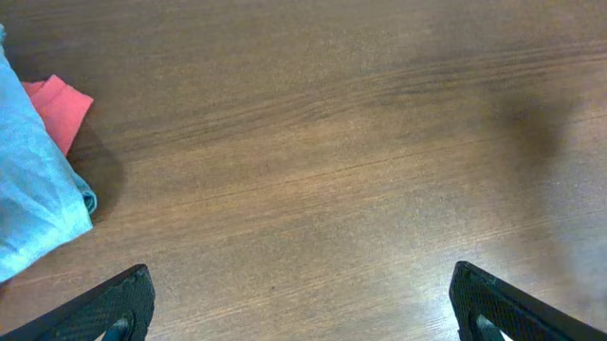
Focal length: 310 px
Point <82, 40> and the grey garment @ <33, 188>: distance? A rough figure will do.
7 inches
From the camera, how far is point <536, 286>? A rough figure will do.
12 inches
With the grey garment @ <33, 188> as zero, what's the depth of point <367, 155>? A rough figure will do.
3 inches
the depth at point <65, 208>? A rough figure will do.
10 inches
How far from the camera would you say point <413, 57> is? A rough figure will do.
14 inches
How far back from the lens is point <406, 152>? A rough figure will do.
13 inches
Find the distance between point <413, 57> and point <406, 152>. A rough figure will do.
5 inches
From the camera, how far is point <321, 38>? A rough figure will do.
14 inches
